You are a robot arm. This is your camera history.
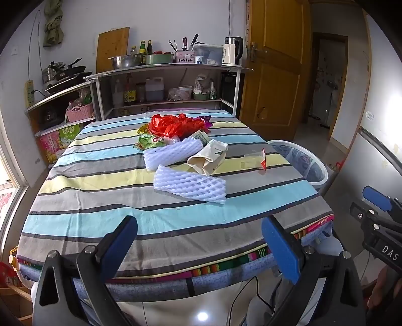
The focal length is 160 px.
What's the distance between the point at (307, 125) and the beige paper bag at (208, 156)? 304.8cm
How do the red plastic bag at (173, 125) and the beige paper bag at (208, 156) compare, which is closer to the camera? the beige paper bag
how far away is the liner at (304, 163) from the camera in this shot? 48.6cm
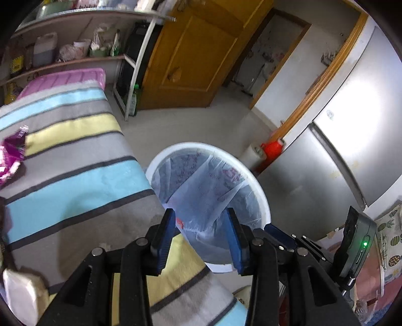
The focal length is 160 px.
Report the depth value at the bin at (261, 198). 29.9cm
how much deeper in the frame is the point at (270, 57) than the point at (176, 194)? 209.1cm
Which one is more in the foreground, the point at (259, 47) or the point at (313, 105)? the point at (313, 105)
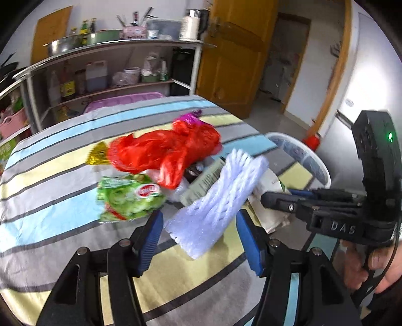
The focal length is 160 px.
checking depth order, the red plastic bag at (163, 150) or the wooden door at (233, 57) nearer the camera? the red plastic bag
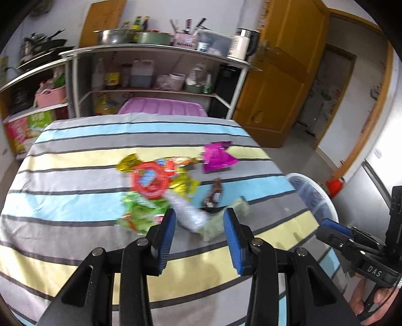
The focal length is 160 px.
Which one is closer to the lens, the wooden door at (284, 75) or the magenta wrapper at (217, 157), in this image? the magenta wrapper
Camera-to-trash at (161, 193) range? 18.5cm
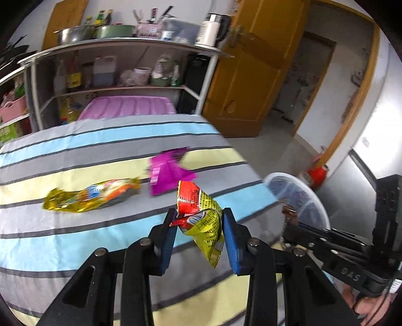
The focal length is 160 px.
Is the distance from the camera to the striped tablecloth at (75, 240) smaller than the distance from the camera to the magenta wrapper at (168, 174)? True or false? true
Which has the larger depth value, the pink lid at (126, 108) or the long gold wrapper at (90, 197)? the pink lid
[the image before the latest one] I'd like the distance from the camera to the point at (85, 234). 13.8cm
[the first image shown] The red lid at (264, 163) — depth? 26.9cm
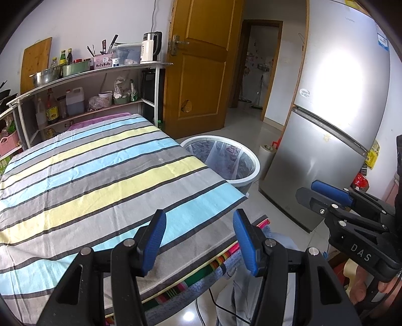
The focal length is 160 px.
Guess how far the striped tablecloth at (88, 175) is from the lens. 25.0cm
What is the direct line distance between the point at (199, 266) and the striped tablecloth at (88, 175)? 25.9cm
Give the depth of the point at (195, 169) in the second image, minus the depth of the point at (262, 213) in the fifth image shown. 13.8cm
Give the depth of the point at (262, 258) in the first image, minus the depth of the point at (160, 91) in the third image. -104.2cm
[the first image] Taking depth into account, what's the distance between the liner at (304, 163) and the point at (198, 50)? 111.9cm
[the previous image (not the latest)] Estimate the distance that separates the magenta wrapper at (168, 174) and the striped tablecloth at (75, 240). 14.4cm
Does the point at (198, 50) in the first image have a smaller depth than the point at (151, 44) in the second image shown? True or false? false
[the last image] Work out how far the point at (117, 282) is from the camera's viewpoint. 4.5cm
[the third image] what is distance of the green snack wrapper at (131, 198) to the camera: 12.6cm
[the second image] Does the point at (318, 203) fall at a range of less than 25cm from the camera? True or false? false
